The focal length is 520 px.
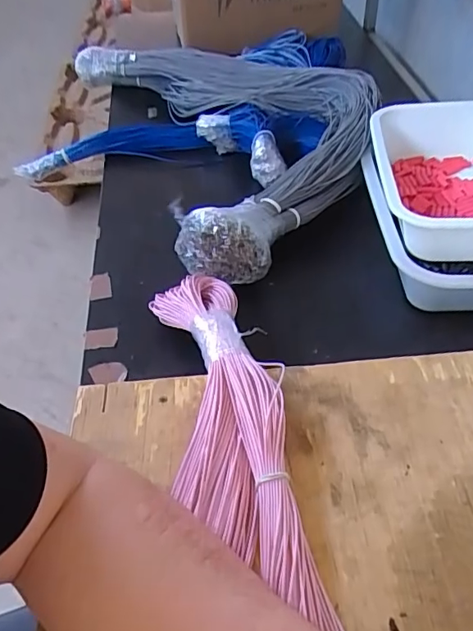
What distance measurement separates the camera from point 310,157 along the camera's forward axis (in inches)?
27.76

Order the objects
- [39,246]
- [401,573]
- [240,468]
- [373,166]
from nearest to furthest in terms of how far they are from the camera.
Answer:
1. [401,573]
2. [240,468]
3. [373,166]
4. [39,246]

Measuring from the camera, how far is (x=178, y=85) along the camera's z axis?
2.994 ft

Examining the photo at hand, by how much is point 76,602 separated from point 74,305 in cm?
126.5

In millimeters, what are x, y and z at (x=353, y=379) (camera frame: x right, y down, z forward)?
(112, 61, 491)

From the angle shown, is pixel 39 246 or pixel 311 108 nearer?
pixel 311 108

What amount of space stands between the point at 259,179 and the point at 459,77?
508 mm

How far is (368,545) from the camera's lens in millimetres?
388

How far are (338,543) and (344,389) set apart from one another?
5.53 inches

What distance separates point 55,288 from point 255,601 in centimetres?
139.7

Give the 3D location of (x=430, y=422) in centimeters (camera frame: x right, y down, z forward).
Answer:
(17.1, 9.5, 45.3)

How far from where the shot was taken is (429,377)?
48.5cm

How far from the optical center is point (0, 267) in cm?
170.2

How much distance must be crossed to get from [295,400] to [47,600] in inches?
9.75

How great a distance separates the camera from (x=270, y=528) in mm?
374

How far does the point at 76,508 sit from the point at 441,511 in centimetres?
27.3

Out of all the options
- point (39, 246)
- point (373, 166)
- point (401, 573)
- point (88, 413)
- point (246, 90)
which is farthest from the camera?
point (39, 246)

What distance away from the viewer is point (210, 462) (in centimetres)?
42.8

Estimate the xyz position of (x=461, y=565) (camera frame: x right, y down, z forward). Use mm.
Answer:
(164, 182, 374)

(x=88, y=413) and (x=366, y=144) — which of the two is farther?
(x=366, y=144)

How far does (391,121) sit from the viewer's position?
0.709m

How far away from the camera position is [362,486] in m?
0.418
